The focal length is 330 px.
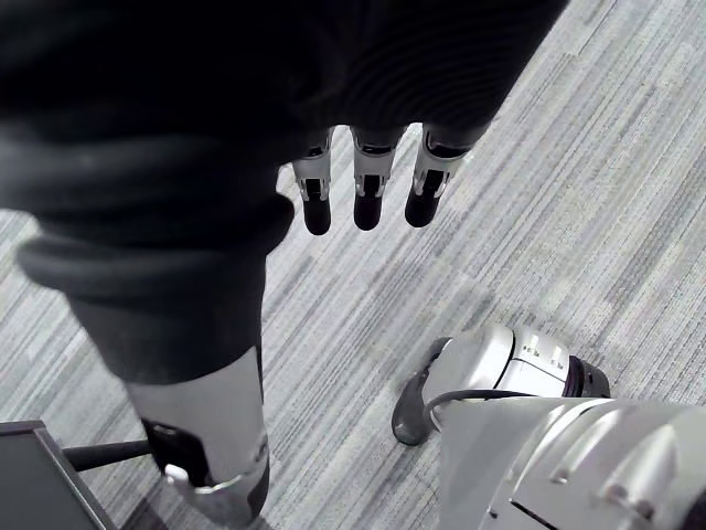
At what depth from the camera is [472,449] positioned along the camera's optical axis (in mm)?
190

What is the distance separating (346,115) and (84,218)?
0.052m

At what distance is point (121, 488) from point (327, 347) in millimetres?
506

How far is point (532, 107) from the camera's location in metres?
0.600

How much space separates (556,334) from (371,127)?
0.570 m

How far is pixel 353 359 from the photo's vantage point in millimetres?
598

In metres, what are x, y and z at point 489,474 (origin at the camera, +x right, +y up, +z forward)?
(0.072, -0.096, 0.163)

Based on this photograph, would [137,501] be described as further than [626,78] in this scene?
Yes

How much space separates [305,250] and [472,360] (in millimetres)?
464

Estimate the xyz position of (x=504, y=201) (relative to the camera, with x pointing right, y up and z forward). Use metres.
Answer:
(0.284, 0.134, 0.582)

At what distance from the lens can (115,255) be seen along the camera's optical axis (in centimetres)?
5.4

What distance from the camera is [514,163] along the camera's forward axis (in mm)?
589

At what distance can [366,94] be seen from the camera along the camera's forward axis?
0.067 metres

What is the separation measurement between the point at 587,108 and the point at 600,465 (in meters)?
0.682

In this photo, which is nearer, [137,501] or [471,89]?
[471,89]

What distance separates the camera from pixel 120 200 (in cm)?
4.8

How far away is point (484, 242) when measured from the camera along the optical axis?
0.577 m

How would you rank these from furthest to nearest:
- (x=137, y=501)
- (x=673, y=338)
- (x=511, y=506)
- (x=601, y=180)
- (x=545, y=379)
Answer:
(x=137, y=501), (x=601, y=180), (x=673, y=338), (x=545, y=379), (x=511, y=506)

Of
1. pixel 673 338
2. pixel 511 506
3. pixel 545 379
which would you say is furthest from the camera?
pixel 673 338

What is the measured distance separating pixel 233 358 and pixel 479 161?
63.8 cm

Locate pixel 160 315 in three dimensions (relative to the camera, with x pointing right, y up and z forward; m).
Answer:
(-0.033, -0.007, 0.061)

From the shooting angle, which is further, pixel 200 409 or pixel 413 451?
pixel 413 451

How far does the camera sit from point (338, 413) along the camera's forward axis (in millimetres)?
584
